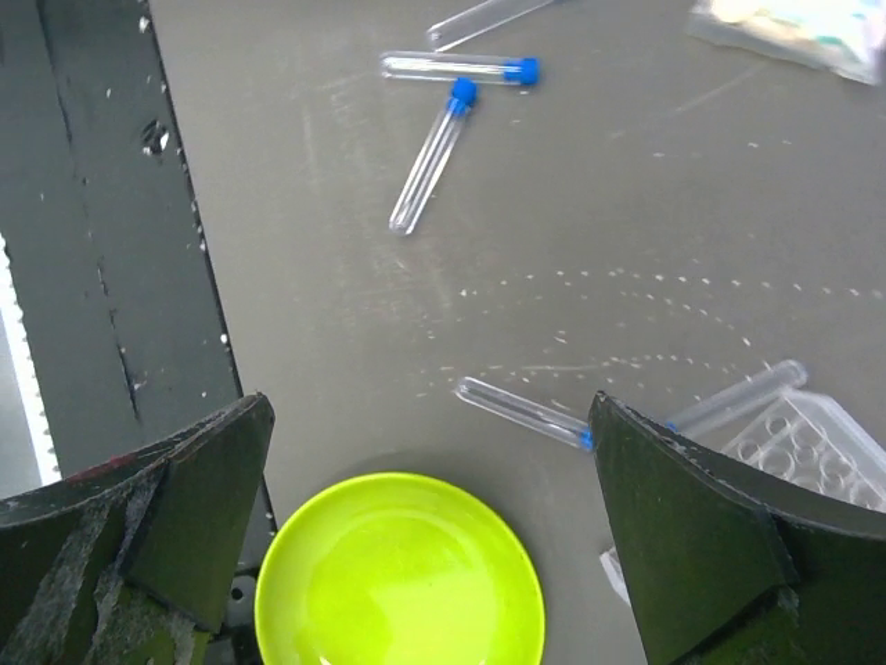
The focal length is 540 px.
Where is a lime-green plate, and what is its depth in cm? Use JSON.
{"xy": [392, 568], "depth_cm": 29.3}
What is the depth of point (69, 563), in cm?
6.7
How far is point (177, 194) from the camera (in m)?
0.305
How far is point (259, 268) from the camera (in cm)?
30.3
